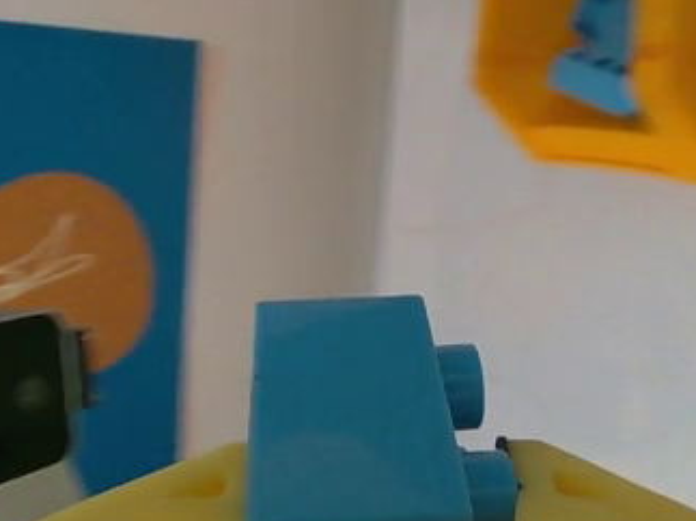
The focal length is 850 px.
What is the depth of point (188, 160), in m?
0.675
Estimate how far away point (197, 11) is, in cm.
66.6
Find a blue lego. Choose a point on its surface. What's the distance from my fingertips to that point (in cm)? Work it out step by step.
Where the fingertips would meet: pixel (383, 487), depth ≈ 9.4 cm
Blue lego: pixel (356, 455), depth ≈ 7.6 cm
Ahead = object depth - fingertip depth = 7.6 - 9.4 = -1.8 cm
Right of the fingertips ≈ -0.3 cm
Down from the fingertips ≈ -0.9 cm
Straight-line distance = sqrt(ahead^2 + right^2 + down^2) = sqrt((-1.8)^2 + (-0.3)^2 + (-0.9)^2) = 2.0 cm
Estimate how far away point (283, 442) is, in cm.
7.6
